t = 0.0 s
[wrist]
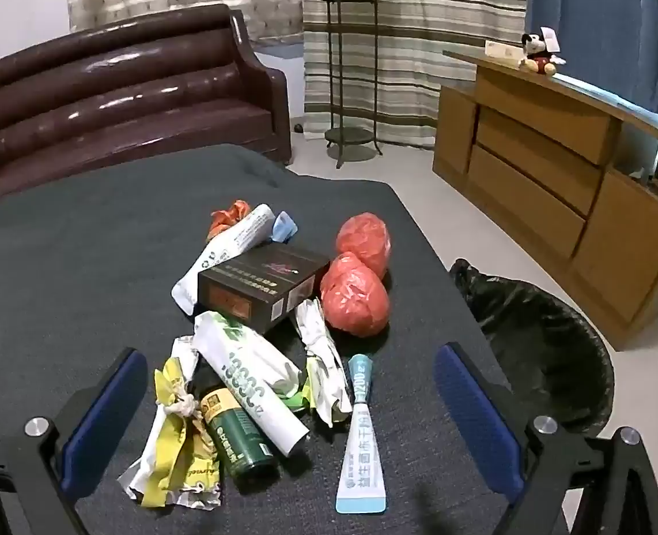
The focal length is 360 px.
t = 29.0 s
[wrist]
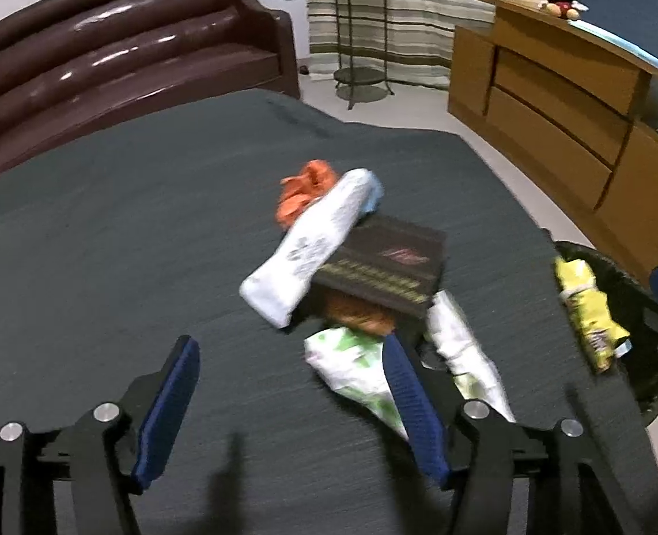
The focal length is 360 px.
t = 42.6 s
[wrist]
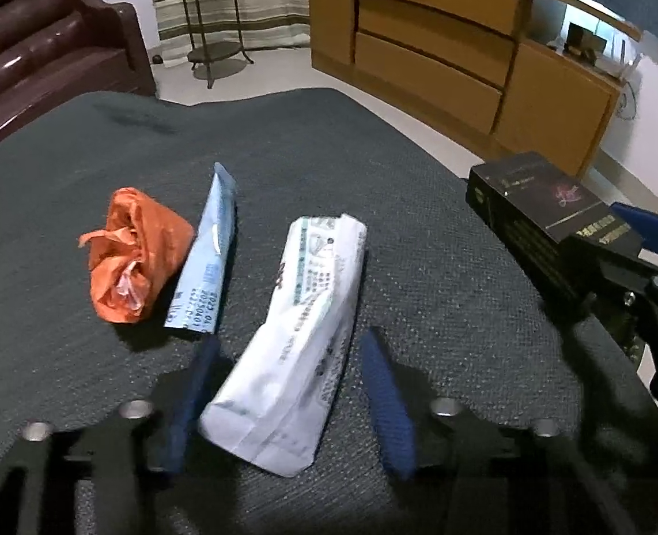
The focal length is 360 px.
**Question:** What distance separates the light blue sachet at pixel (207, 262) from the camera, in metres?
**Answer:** 0.136 meters

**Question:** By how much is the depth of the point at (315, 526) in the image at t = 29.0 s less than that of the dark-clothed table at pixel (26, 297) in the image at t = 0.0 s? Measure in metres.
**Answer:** 0.111 meters

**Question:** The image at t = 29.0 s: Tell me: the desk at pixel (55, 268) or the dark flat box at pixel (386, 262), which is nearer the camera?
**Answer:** the dark flat box

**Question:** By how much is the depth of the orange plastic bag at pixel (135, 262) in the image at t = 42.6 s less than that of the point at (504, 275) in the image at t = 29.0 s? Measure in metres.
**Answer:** 0.079 meters

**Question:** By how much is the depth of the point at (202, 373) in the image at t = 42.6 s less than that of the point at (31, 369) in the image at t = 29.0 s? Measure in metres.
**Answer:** 0.055 meters

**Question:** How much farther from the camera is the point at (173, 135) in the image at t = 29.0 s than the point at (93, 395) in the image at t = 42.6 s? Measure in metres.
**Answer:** 0.237 meters

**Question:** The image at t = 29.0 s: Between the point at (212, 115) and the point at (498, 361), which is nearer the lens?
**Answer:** the point at (498, 361)

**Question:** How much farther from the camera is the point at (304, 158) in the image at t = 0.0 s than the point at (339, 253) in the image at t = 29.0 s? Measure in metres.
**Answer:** 1.682 meters

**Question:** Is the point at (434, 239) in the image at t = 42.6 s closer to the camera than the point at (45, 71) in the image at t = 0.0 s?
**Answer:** yes

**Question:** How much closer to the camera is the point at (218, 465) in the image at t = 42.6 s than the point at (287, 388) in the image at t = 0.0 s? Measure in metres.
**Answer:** 0.065 meters

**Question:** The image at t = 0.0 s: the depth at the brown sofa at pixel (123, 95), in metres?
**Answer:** 1.479 meters

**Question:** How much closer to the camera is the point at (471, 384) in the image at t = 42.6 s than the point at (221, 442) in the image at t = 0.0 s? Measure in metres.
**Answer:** 0.021 meters

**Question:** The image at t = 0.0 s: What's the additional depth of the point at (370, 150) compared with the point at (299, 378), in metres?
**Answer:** 1.692 meters

